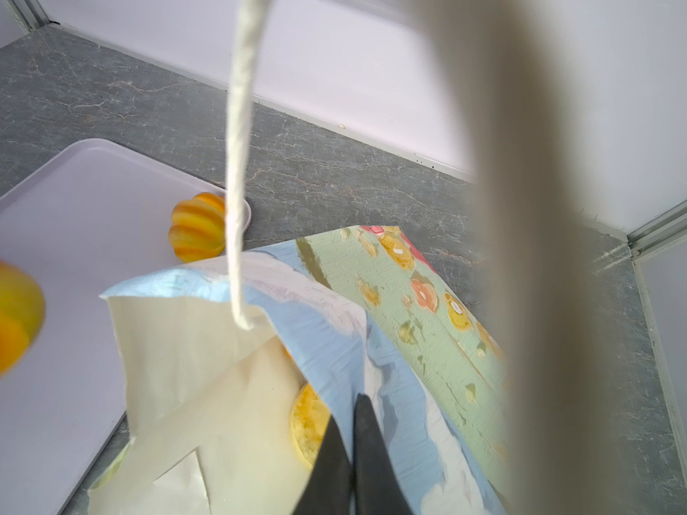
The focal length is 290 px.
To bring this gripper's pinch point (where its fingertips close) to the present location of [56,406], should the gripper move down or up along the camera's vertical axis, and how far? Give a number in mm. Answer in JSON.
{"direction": "down", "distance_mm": 81}

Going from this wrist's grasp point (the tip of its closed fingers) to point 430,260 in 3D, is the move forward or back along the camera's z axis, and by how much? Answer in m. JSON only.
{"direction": "forward", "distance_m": 0.314}

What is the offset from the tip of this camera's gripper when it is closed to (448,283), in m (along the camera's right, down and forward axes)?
(0.144, -0.015, 0.301)

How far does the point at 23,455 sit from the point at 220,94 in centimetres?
50.1

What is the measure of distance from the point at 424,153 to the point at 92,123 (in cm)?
53.1

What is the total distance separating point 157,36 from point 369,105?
1.304 feet

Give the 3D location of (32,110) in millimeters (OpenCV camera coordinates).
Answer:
(-462, -205, 434)

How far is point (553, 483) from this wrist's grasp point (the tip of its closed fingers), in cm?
35.8

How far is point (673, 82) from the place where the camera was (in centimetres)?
34.5

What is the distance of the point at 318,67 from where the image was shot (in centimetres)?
46.6

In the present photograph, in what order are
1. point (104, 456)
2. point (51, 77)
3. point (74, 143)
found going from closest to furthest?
point (104, 456) < point (74, 143) < point (51, 77)

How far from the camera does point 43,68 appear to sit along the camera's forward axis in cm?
47.8

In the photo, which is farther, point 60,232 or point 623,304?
point 623,304

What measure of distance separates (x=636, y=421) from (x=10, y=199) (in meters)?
0.794

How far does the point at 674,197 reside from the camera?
0.448 meters

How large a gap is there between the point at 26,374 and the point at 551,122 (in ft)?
2.287

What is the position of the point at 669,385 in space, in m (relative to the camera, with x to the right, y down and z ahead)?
(0.428, 0.157, 0.375)

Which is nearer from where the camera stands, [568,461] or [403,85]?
[568,461]

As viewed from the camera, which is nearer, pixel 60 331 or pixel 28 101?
pixel 60 331

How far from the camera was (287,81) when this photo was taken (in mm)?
498

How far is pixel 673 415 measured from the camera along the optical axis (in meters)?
0.358

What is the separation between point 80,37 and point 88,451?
65.0 centimetres

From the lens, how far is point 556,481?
0.312m

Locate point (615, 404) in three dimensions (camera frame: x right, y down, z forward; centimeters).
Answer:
(33.5, 16.9, 35.5)

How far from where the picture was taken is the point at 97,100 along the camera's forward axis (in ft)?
1.516

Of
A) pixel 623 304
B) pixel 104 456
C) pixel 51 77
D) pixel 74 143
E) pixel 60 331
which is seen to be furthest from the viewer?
pixel 51 77

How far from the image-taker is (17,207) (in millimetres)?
356
